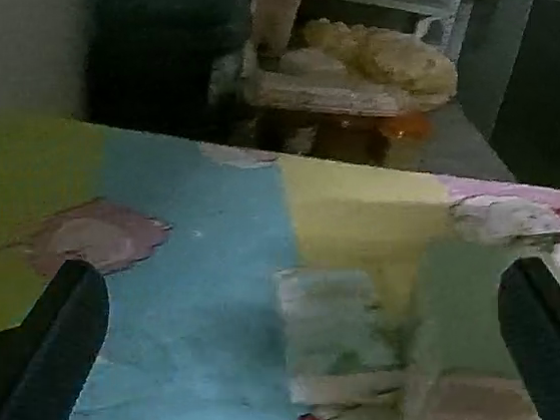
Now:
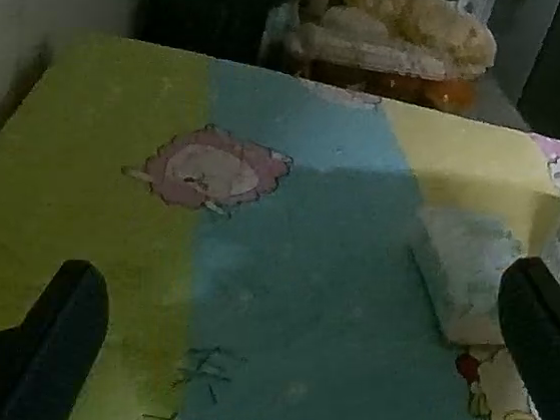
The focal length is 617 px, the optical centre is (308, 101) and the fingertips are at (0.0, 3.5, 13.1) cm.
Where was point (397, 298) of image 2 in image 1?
[247, 359]
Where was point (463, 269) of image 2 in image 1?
[313, 330]
